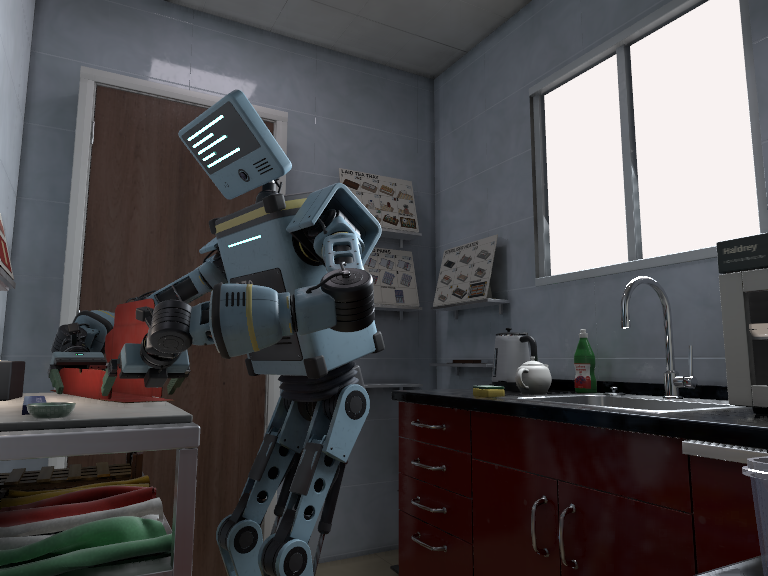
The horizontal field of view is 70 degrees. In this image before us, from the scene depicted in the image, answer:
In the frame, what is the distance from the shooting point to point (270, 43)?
2.655 metres

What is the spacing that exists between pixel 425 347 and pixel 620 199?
1.259m

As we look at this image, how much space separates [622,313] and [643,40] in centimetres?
107.9

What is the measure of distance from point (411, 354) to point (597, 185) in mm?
1240

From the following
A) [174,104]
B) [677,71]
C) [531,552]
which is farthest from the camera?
[174,104]

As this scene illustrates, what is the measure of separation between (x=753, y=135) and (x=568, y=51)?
0.877 metres

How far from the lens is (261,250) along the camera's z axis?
1.373m

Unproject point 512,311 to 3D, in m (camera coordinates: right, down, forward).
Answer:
(0.565, 0.103, 2.401)

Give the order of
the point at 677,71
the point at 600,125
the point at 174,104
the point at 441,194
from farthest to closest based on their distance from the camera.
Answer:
the point at 441,194 > the point at 174,104 > the point at 600,125 > the point at 677,71

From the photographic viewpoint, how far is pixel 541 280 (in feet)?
7.390

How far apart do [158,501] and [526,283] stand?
5.809 feet

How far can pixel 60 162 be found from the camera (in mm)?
2165

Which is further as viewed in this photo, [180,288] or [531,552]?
[180,288]

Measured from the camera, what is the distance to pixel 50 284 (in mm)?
2101

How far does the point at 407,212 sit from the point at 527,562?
1.780 meters

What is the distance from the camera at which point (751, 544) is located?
96.5cm

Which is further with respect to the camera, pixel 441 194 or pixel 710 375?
pixel 441 194

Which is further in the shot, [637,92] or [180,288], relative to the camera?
[637,92]

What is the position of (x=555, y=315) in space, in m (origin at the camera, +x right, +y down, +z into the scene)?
(0.684, 0.110, 2.178)

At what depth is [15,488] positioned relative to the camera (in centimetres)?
112.3

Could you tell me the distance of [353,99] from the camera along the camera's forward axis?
284.1 centimetres

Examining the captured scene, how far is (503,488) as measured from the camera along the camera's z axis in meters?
1.535

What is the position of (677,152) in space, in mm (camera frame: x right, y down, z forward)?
(978, -452, 1820)
